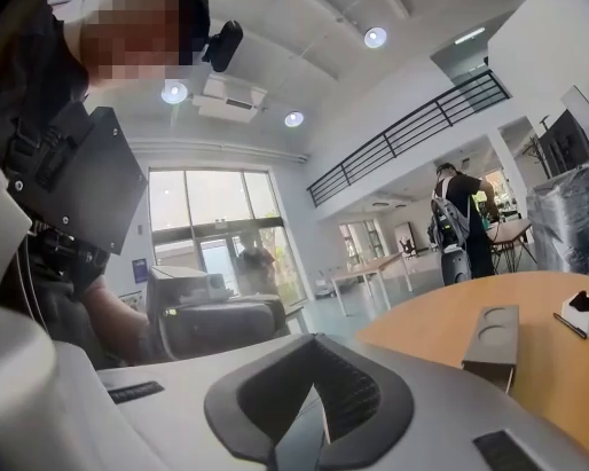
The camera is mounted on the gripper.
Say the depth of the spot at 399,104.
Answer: 3.60 m.
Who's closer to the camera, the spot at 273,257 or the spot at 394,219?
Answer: The spot at 273,257.
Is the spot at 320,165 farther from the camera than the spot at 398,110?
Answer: Yep.
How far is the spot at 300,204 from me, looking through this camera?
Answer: 6.21 m.
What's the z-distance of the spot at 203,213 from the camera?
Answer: 4.54 m.
